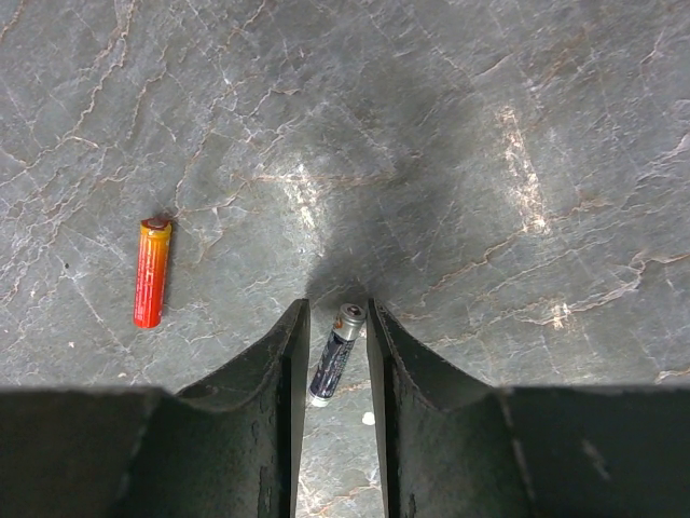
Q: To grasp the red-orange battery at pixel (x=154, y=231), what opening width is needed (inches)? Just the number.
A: 0.4
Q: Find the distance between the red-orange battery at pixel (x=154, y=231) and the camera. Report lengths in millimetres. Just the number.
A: 149
